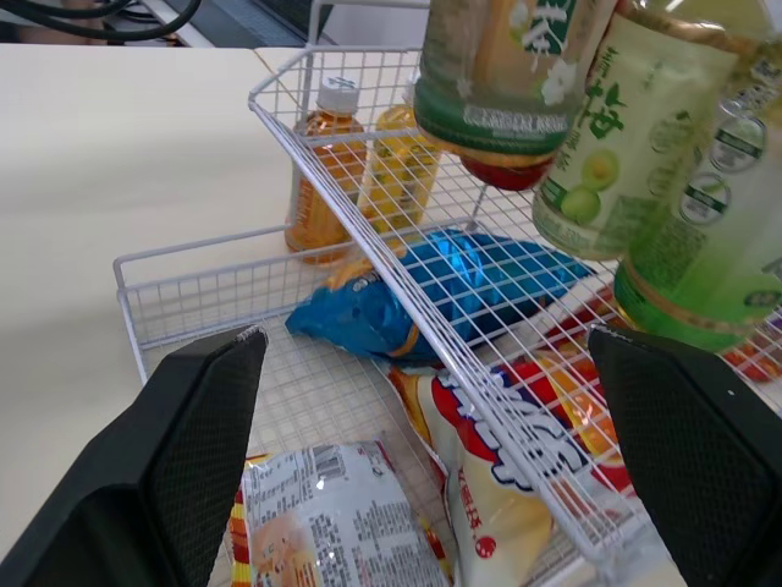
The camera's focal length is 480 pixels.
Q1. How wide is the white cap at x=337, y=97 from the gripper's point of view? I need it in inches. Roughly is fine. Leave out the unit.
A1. 1

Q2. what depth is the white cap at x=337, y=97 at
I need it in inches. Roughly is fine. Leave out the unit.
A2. 13

